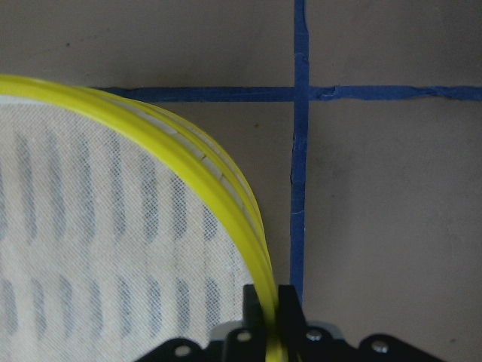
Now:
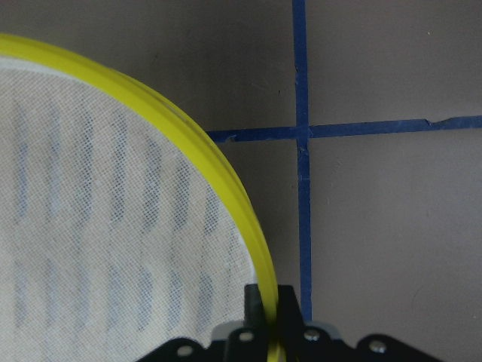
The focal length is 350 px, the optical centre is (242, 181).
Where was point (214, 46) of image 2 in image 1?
out of view
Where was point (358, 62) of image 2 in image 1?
out of view
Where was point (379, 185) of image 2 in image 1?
out of view
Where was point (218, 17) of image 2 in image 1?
out of view
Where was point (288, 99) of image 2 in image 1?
out of view
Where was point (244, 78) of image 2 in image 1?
out of view
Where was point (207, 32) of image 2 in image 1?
out of view
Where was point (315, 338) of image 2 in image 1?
on the gripper
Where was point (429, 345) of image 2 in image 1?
out of view
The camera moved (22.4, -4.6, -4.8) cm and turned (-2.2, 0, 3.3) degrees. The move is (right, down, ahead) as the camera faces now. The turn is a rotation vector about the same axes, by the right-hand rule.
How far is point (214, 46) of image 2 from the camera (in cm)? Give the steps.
Same point in image 1: out of view, so can't triangulate
Estimated depth ≈ 27.3 cm
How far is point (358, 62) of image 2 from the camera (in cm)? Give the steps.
Same point in image 1: out of view, so can't triangulate
Estimated depth ≈ 27.7 cm
